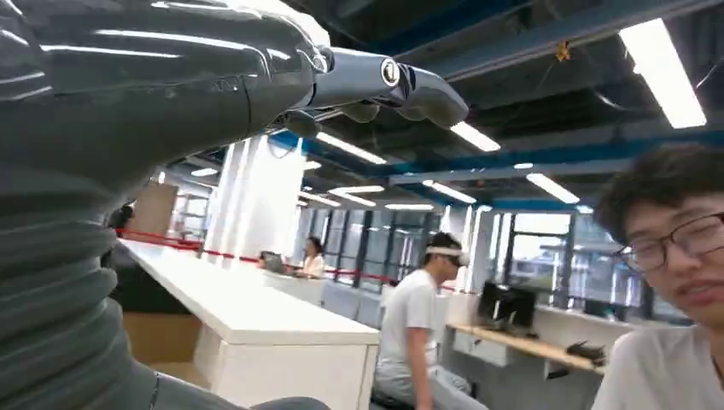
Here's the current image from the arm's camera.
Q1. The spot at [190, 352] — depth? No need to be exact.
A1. 36 in

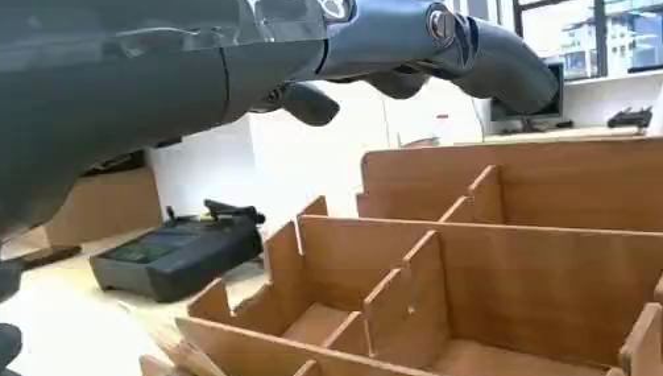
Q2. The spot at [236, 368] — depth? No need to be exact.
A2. 9 in

